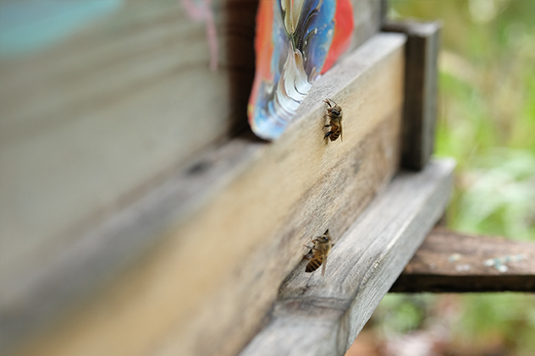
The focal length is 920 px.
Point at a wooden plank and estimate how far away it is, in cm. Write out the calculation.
Location: (419, 90)
Edge pixels: (419, 22), (419, 169)
Size in the image = 169 - 22 = 147 px
Physical size ~ 5.3 cm
Distance = focal length * physical size / size in the image = 920 * 5.3 / 147 = 33.2 cm
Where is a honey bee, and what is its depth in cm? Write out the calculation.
Location: (318, 252)
Edge pixels: (310, 271), (328, 229)
Size in the image = sqrt((328 - 310)**2 + (271 - 229)**2) = 46 px
Physical size ~ 1.2 cm
Distance = focal length * physical size / size in the image = 920 * 1.2 / 46 = 24.0 cm
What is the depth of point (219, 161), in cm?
21.2
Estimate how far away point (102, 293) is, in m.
0.184
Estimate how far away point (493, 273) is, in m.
0.310
